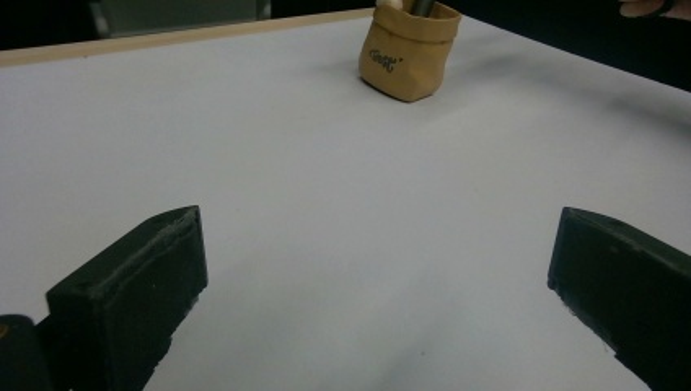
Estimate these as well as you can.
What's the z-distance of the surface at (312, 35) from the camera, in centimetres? 45.0 centimetres.
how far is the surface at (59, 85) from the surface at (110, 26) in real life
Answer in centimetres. 145.7 centimetres.
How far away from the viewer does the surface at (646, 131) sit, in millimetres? 375 millimetres.
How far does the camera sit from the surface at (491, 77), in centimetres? 42.6 centimetres.
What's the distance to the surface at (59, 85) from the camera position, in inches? 11.1 inches.
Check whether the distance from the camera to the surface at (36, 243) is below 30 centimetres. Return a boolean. True
